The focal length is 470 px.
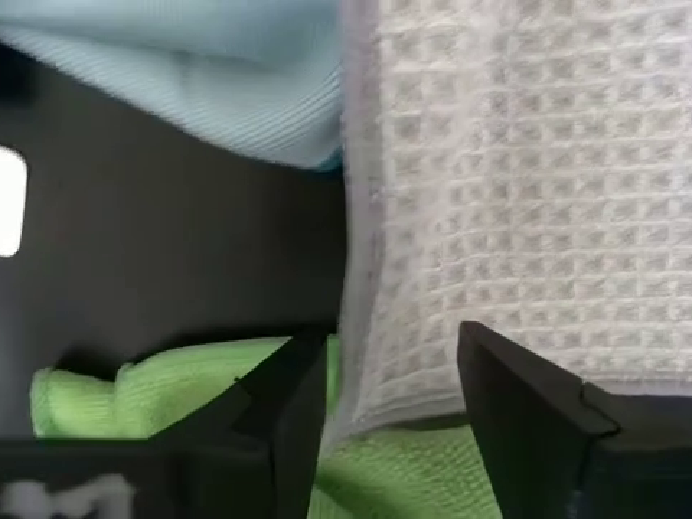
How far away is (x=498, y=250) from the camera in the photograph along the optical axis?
0.390ft

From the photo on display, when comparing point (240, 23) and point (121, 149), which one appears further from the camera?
point (121, 149)

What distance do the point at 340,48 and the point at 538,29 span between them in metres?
0.05

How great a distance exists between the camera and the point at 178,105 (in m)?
0.11

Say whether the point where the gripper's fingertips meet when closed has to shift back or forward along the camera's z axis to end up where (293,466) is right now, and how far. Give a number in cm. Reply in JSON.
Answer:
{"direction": "back", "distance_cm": 3.9}

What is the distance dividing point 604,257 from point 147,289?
13.2cm

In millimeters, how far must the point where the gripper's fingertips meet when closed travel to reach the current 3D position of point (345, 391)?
17

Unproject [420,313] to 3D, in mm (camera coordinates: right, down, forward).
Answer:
(18, 13, 114)

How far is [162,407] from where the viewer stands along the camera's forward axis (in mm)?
144

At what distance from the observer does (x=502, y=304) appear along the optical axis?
12.2cm

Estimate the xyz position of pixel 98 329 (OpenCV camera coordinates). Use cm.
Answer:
(-8.3, 2.4, 15.6)

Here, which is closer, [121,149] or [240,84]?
[240,84]

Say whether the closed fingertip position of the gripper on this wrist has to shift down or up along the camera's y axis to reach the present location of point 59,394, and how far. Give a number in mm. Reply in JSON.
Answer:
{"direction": "down", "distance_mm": 24}

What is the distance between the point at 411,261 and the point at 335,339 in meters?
0.04

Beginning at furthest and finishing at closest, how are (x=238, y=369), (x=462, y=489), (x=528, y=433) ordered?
1. (x=238, y=369)
2. (x=462, y=489)
3. (x=528, y=433)

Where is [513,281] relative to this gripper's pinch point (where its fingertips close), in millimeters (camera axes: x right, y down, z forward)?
(33, -13, 11)

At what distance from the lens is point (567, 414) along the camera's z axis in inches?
2.47

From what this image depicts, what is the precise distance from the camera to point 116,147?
0.438 feet

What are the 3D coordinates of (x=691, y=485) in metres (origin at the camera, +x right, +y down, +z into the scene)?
(0.032, 0.021, 0.043)

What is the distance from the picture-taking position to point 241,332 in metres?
0.15

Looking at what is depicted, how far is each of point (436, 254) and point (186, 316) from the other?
83mm

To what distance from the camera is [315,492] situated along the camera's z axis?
0.12 m

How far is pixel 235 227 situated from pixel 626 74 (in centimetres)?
10.4

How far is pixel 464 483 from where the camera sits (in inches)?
4.49

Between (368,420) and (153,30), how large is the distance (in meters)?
0.10

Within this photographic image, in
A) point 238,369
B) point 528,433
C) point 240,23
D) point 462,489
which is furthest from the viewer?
point 238,369

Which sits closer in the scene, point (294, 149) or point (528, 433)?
point (528, 433)
